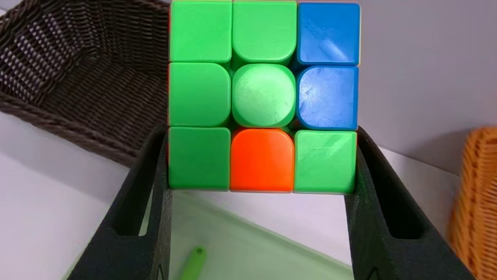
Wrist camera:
Question: If the arm swaps the places of the cube seen at <325, 165> and the green handle, which way does the cube seen at <325, 165> travel in the image, left or right?
Answer: Left

Question: Which would a lidar pulse from the camera bounce back from sooner: the green handle or the cube seen at <325, 165>?
Answer: The cube

Question: A rope from the camera is just long enough to reach the cube seen at <325, 165>. Would it reach the green handle too?
Answer: No

Question: If this photo were flipped horizontally, left to right, would the cube seen at <325, 165> be on the right or left side of the green handle?
Answer: Left

Question: If the items were listed from top to bottom as they appear in the image, would the green handle come before the cube seen at <325, 165>?
Answer: No

